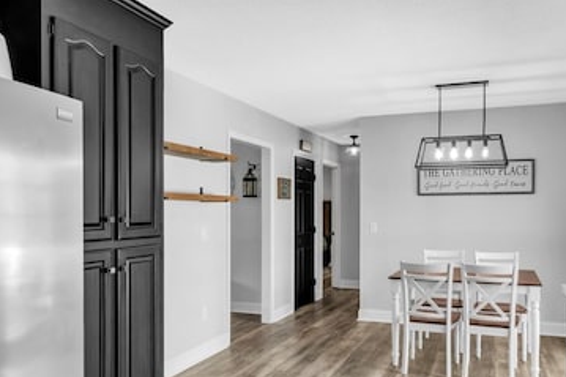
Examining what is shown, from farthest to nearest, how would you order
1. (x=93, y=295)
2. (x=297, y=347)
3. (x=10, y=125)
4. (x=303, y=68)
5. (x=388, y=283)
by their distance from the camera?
(x=388, y=283), (x=297, y=347), (x=303, y=68), (x=93, y=295), (x=10, y=125)

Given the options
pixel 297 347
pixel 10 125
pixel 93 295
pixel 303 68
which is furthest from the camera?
pixel 297 347

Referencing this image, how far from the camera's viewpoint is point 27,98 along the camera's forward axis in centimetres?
199

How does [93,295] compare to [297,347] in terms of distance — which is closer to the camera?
[93,295]

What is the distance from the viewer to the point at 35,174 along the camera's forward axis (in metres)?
2.00

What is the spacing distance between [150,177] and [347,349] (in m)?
2.79

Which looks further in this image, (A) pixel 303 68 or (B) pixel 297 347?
(B) pixel 297 347

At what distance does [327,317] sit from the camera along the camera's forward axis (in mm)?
6244

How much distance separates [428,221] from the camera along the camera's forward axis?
5773 mm

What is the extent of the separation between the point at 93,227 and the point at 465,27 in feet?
7.96

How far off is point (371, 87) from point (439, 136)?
1446 millimetres

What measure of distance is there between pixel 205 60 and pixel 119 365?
2.29 meters

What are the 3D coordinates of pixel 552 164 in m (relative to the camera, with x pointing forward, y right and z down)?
(5.28, 2.89, -0.25)

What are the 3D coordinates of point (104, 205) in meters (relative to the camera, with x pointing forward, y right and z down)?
(2.60, -0.87, 0.09)

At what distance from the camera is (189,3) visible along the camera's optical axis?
2930mm

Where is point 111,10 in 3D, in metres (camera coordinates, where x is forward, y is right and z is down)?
(2.73, -0.86, -0.90)

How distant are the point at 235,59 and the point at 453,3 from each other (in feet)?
5.51

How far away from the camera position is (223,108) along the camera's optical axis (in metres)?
5.07

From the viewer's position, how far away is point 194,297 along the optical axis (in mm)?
4563

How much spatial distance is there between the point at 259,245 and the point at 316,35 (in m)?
3.59

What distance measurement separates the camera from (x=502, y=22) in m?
3.04

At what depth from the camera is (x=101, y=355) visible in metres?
2.56
